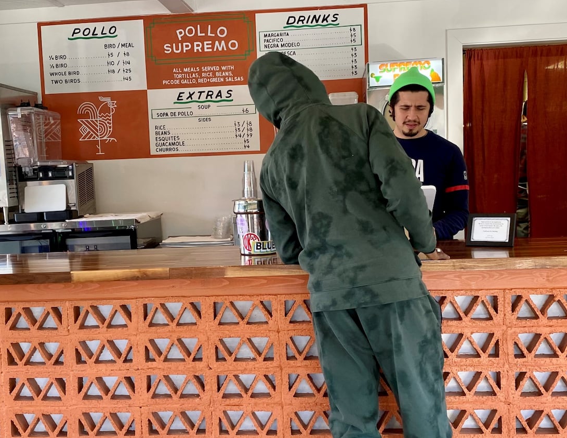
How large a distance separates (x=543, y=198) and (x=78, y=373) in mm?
4305

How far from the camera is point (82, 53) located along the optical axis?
5.14 meters

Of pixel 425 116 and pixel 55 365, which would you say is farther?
pixel 425 116

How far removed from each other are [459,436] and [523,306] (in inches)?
19.7

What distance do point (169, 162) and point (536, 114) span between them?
10.0ft

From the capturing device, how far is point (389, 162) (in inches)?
70.4

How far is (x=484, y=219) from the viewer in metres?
2.52

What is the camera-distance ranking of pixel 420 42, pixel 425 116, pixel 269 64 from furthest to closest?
pixel 420 42
pixel 425 116
pixel 269 64

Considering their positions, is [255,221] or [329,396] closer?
[329,396]

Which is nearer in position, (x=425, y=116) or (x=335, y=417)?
(x=335, y=417)

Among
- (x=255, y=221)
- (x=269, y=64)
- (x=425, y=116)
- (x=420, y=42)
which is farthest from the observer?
(x=420, y=42)

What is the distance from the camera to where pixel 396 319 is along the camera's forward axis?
184 centimetres

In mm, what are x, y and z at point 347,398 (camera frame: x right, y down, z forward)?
(198, 562, 1950)

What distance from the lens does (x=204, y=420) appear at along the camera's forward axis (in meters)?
2.25

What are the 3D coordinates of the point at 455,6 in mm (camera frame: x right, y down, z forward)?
(1372, -1701, 5100)

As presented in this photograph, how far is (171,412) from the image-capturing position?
225cm

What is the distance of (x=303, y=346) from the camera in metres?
2.23

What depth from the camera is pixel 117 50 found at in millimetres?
5142

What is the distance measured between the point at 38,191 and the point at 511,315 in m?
3.62

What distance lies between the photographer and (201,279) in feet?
7.03

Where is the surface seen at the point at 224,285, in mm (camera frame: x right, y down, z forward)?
(-207, 231, 2150)

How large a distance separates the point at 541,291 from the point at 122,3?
4.23 metres

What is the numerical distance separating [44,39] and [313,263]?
13.8ft
